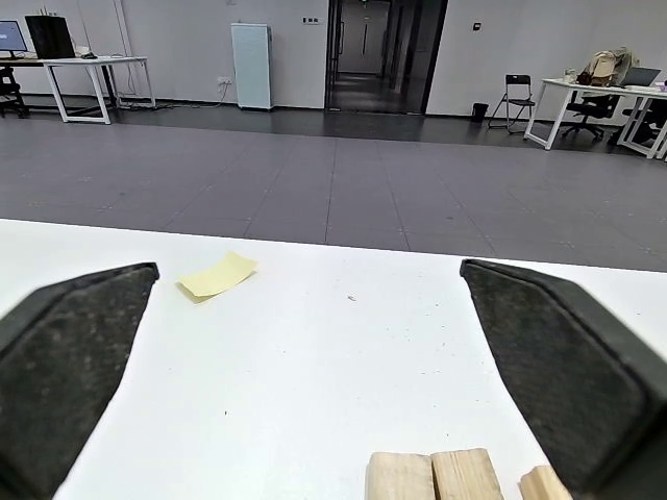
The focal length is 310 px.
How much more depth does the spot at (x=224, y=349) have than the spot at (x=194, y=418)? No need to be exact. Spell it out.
six centimetres
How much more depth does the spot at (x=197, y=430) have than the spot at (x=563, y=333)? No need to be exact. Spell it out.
seventeen centimetres
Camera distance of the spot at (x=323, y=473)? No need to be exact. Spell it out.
twenty-one centimetres
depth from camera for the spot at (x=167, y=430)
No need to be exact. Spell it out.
twenty-three centimetres
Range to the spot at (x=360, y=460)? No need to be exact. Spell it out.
twenty-two centimetres
